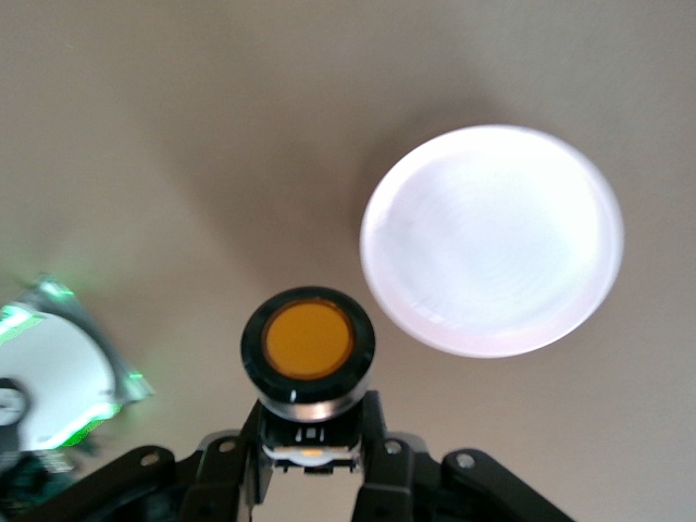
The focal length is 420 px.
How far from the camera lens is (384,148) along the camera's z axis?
1.065 feet

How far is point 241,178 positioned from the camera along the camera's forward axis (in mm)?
371

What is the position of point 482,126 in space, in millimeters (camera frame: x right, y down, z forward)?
(91, -94, 290)

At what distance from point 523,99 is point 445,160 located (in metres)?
0.065

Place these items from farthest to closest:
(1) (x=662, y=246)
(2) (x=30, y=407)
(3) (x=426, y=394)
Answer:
(2) (x=30, y=407) > (3) (x=426, y=394) > (1) (x=662, y=246)

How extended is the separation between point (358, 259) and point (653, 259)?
22.2cm

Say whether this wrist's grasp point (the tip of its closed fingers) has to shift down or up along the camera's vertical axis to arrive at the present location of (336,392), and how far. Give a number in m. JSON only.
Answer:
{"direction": "up", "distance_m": 0.024}

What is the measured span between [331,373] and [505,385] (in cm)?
30.7

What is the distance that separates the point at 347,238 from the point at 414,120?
4.43 inches

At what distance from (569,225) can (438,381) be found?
18.3 cm

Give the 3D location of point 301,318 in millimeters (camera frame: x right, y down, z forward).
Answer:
(-15, 17, 130)

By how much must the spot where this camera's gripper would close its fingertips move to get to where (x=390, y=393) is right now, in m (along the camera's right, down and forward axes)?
(0.051, 0.070, 0.255)

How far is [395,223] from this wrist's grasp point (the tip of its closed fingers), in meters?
0.206

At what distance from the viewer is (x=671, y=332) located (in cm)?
31.6

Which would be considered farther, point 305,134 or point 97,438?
point 97,438

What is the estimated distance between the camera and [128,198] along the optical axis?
0.416 metres

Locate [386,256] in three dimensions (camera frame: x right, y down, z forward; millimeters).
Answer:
(30, -6, 354)

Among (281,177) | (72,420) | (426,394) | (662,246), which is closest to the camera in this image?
(662,246)

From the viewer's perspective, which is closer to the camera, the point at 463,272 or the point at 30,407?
the point at 463,272

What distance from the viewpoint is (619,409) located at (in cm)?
35.4

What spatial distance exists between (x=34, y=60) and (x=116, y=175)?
0.398 feet

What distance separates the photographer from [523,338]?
340 millimetres

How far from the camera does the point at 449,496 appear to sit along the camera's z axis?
0.341 feet

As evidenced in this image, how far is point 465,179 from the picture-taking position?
313mm

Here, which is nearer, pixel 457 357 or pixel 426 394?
pixel 457 357

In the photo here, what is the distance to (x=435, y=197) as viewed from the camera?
0.325 m

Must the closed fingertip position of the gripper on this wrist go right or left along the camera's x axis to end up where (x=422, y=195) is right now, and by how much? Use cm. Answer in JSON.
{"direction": "right", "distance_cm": 6.6}
